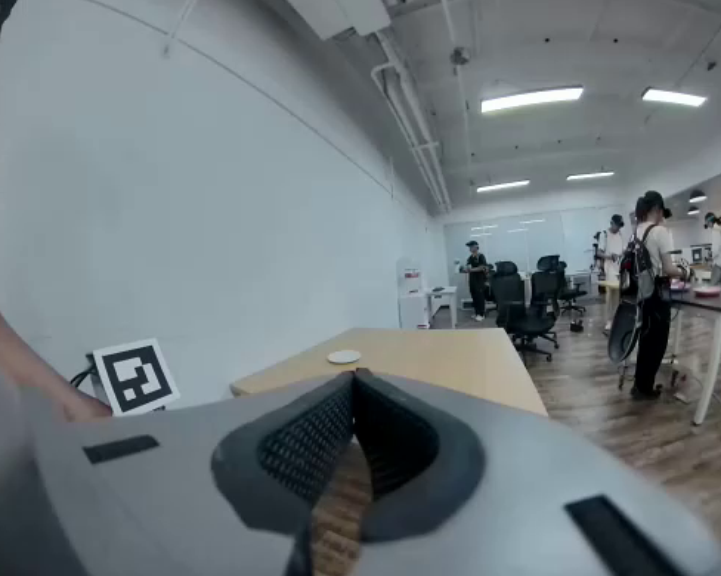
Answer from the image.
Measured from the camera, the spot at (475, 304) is 414 cm away.
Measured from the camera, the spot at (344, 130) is 157 cm away.
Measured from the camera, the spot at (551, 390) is 148 cm away.
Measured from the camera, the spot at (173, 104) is 48 cm away.
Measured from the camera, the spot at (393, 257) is 247 cm away.
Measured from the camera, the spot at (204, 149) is 63 cm away.
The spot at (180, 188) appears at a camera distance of 58 cm.
